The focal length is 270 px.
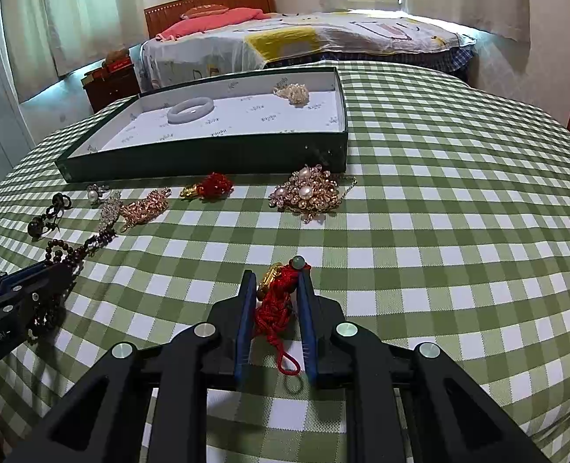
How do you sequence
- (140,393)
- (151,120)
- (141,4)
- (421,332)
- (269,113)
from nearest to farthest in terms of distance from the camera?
(140,393) → (421,332) → (269,113) → (151,120) → (141,4)

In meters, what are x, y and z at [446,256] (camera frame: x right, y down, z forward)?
(0.096, 0.016, 0.140)

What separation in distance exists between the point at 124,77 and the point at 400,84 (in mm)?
2188

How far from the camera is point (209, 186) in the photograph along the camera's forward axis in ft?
0.632

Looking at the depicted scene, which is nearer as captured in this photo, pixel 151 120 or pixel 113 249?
pixel 113 249

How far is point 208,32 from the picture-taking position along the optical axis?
4.784ft

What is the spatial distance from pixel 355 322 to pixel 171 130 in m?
0.307

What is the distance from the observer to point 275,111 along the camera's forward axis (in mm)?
301

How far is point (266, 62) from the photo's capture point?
1.818ft

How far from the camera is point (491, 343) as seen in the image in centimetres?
9.8

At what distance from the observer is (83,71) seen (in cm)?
158.1

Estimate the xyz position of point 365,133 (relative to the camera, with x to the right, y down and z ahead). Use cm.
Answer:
(8.1, -9.6, 24.6)

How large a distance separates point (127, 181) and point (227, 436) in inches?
9.50

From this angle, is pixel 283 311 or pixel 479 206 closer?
pixel 283 311

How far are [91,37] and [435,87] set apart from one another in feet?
8.532

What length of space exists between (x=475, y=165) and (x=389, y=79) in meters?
0.246

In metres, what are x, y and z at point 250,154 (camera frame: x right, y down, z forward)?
(-0.027, -0.059, 0.200)

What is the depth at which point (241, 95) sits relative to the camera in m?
0.357

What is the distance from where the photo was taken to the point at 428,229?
15.6cm

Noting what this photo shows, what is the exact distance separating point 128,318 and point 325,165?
0.172m

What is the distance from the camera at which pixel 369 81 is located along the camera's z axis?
358mm

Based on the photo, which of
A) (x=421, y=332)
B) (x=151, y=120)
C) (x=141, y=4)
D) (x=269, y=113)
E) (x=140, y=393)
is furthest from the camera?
(x=141, y=4)

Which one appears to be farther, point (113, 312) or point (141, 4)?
point (141, 4)
